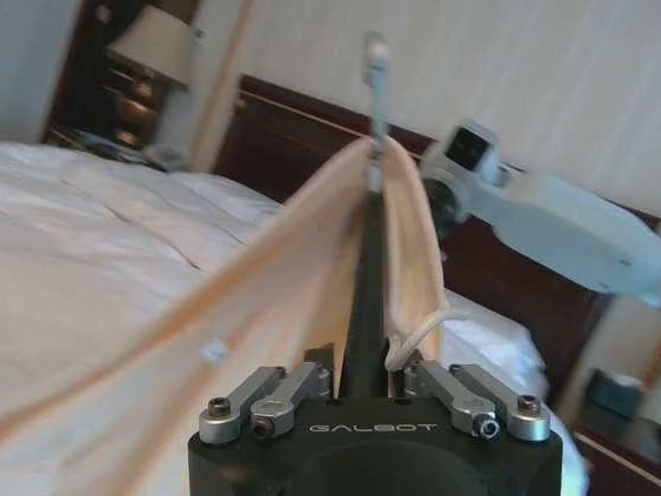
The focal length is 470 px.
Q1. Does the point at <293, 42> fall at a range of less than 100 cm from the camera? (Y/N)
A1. N

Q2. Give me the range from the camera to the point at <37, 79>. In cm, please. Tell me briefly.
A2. The camera is separated from the point at <37, 79> by 319.4 cm.

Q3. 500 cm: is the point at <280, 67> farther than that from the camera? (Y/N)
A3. N

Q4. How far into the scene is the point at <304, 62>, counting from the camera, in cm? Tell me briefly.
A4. The camera sees the point at <304, 62> at a depth of 226.4 cm.

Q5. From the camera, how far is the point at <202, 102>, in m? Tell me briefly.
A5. The point at <202, 102> appears at a camera distance of 2.574 m.

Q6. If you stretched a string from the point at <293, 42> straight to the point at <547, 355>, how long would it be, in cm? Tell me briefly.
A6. As the crow flies, the point at <293, 42> to the point at <547, 355> is 182.6 cm.

